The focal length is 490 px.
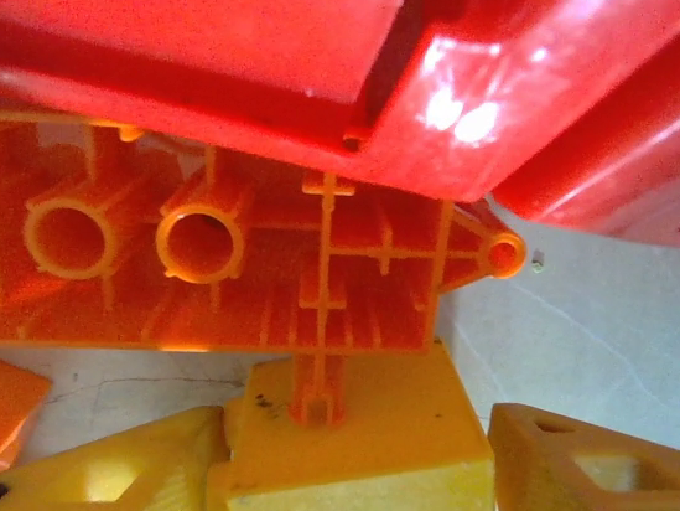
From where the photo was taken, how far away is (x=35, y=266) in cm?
7.3

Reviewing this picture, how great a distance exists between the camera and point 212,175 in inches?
2.59

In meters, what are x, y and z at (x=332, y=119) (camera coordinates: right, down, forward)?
(-0.001, -0.013, 0.046)

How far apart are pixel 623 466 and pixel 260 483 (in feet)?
0.173

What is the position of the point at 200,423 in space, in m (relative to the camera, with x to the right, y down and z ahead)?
(-0.023, 0.028, 0.082)

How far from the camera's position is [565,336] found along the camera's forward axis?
9.8cm

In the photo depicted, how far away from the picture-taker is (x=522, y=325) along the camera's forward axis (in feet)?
0.318

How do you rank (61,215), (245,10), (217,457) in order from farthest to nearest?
(217,457) → (61,215) → (245,10)

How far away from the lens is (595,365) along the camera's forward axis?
102 mm

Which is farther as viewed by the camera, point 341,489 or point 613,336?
point 613,336

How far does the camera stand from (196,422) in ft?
0.271

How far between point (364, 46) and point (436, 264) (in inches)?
1.28

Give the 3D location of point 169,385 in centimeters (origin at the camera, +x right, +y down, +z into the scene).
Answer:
(-3.4, 2.6, 9.8)

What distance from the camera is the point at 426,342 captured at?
0.070m

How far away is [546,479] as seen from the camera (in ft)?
0.217

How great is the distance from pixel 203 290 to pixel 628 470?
68 mm

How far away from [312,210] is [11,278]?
0.143 feet

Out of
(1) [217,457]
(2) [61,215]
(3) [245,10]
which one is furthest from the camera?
(1) [217,457]

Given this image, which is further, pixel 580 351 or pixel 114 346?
pixel 580 351

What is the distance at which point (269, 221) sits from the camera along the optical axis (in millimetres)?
69

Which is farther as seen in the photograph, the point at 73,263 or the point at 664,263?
the point at 664,263

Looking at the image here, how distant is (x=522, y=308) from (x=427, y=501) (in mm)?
43

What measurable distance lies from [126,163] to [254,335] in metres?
0.032
